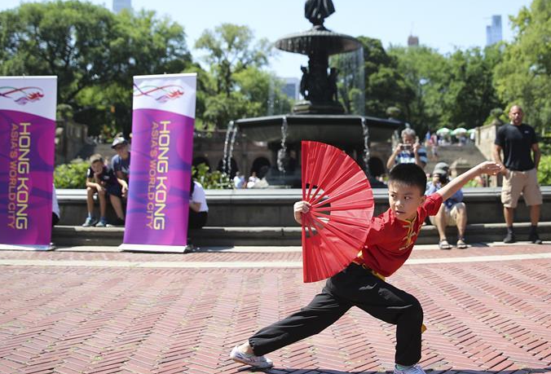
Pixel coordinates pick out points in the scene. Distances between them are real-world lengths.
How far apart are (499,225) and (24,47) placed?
47504 millimetres

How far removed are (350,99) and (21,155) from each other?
5051cm

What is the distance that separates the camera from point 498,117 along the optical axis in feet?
164

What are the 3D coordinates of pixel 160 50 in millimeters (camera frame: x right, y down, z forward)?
(-11270, -13402, 52175)

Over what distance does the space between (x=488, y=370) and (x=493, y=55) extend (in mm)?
62495

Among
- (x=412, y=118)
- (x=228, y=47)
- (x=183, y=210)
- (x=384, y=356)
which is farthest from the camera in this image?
(x=412, y=118)

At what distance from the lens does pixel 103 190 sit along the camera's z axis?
367 inches

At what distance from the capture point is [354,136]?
1314 centimetres

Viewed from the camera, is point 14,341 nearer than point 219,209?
Yes

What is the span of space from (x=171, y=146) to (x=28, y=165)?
8.04 feet

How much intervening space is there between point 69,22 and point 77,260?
44666 mm

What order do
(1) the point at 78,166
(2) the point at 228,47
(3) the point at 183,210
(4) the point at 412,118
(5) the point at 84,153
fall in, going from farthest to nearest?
(4) the point at 412,118 > (2) the point at 228,47 > (5) the point at 84,153 > (1) the point at 78,166 > (3) the point at 183,210

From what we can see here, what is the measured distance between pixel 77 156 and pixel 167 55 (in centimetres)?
1526

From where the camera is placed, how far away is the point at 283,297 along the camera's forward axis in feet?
17.6

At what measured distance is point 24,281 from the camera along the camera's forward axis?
645 cm

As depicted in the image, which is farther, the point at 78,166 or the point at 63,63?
the point at 63,63

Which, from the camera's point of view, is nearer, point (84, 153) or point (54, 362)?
point (54, 362)

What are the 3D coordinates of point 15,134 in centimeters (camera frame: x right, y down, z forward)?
(-427, -86, 889)

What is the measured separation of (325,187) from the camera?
3.21 meters

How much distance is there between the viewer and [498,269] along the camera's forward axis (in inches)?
261

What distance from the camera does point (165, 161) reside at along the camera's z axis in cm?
841

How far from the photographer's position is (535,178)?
836cm

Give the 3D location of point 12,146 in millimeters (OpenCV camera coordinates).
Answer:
(-4311, -673, 8878)
